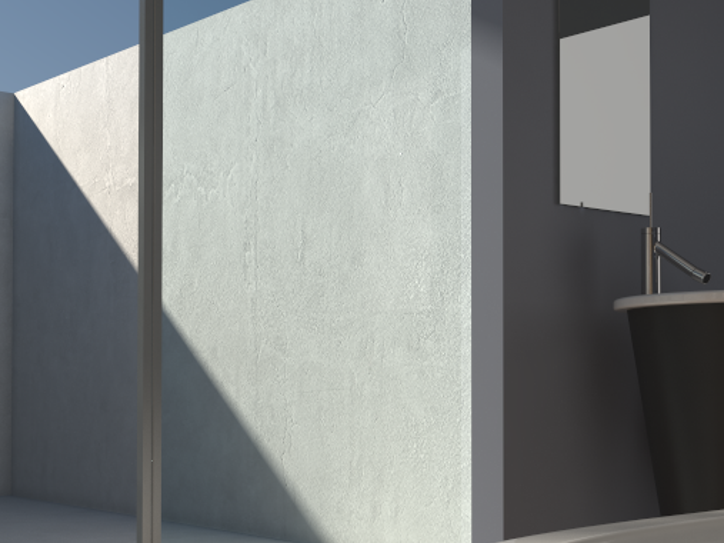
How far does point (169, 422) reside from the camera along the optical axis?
2442 millimetres

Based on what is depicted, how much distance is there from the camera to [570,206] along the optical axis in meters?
3.11

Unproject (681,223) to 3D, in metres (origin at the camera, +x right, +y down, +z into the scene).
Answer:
(0.84, -0.12, 3.41)

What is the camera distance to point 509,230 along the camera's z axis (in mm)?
2956

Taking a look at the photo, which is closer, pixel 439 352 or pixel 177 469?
pixel 177 469

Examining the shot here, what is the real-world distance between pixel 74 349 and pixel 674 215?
5.20 metres

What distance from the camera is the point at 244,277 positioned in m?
2.59

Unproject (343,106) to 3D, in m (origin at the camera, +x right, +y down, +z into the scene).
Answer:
(-0.04, -0.36, 2.79)

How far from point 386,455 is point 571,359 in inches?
21.9

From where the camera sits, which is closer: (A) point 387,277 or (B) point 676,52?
(A) point 387,277

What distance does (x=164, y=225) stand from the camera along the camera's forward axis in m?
2.47

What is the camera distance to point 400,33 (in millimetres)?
2925

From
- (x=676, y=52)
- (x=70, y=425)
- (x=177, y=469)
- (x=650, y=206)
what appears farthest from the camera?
(x=70, y=425)

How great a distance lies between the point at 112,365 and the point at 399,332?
4900mm

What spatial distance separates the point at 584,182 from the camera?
313cm

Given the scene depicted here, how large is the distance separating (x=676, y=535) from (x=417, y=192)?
2271mm

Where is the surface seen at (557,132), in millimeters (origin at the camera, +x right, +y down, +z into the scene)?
(465, -330, 3085)

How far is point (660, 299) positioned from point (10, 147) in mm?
6691

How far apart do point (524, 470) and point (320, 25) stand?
1.11 meters

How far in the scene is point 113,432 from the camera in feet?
24.4

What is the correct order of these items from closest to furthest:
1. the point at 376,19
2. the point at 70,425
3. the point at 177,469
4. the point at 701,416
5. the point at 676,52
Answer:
1. the point at 177,469
2. the point at 701,416
3. the point at 376,19
4. the point at 676,52
5. the point at 70,425

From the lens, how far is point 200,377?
2497 mm

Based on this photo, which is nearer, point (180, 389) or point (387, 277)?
point (180, 389)
